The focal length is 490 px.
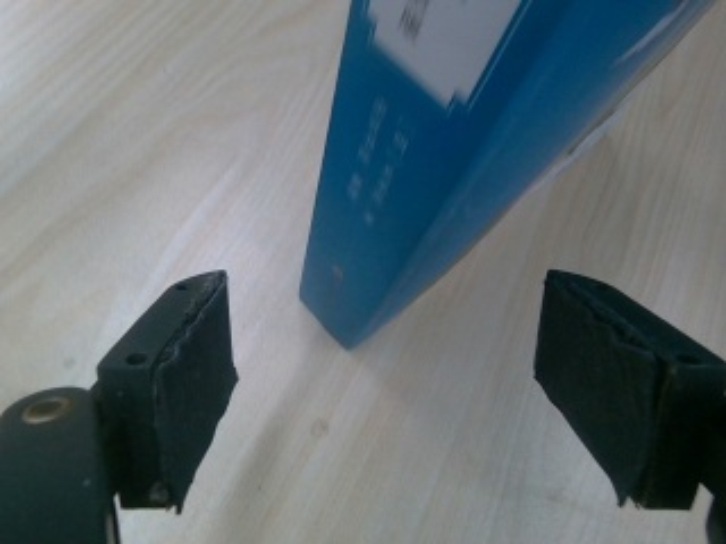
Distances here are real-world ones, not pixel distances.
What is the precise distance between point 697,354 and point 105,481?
0.253 ft

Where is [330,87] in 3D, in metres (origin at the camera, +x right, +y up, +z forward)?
(-0.015, 0.083, 0.222)

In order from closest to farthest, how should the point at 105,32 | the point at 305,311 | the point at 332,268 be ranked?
the point at 332,268
the point at 305,311
the point at 105,32

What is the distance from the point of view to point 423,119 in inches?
3.25

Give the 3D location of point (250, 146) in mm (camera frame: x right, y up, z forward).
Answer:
(-47, 52, 201)

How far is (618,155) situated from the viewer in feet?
0.790

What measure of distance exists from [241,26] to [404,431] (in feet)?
0.628

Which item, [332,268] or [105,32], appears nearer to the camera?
[332,268]

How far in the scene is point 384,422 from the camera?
169 millimetres

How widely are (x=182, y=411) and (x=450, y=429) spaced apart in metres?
0.118

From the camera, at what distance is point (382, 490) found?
161 mm

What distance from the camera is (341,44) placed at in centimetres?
23.3

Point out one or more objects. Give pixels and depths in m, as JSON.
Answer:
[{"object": "table", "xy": [82, 146], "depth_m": 0.185}]

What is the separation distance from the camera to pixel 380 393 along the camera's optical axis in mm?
173

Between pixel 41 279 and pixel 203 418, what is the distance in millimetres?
117

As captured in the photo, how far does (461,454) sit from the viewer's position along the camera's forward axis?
171mm

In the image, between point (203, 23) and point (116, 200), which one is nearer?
point (116, 200)

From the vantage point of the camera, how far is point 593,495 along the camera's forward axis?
0.574 feet
